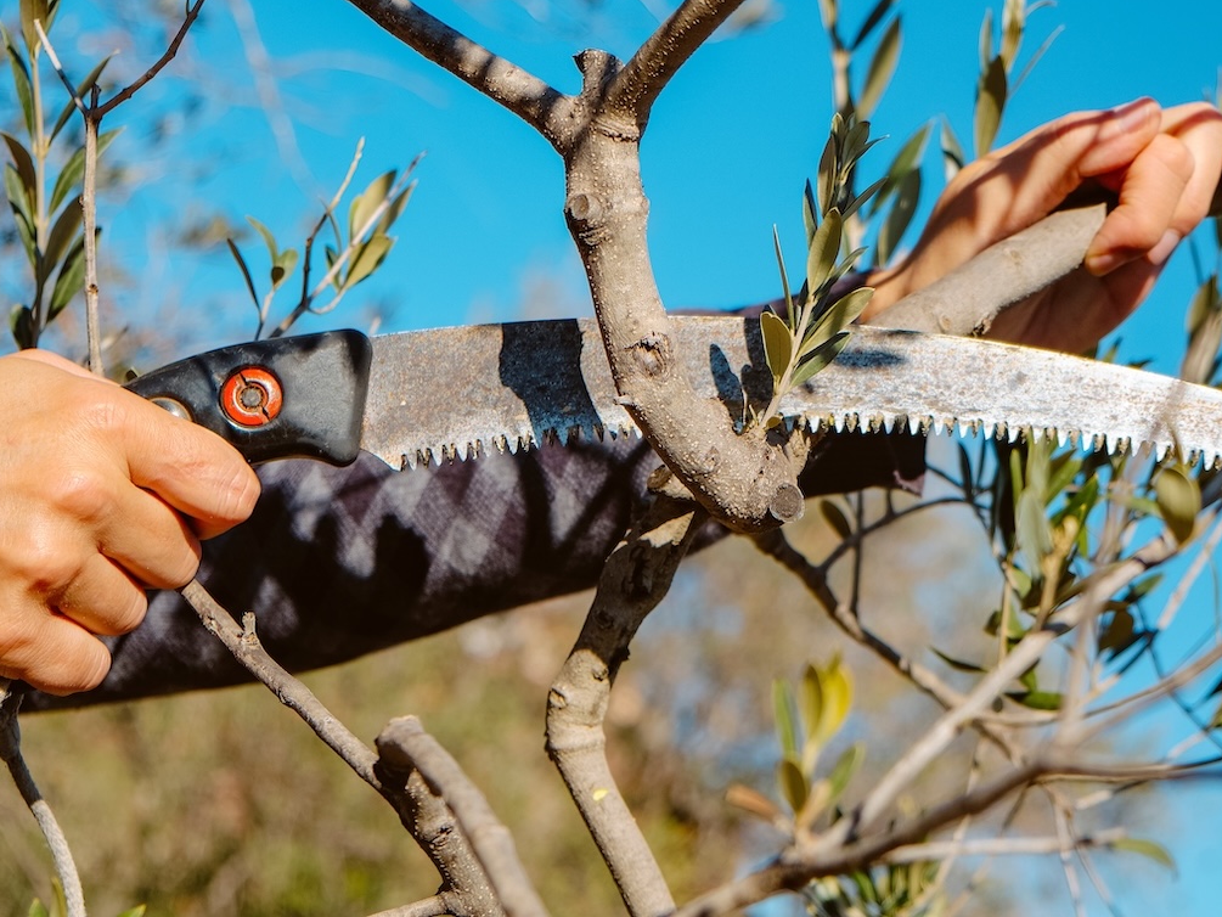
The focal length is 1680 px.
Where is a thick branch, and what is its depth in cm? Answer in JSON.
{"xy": [647, 332], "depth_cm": 43.8}
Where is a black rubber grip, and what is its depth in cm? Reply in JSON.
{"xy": [275, 394], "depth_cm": 56.9}
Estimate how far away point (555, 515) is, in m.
0.706
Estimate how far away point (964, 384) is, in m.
0.545
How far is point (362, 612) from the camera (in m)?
0.715
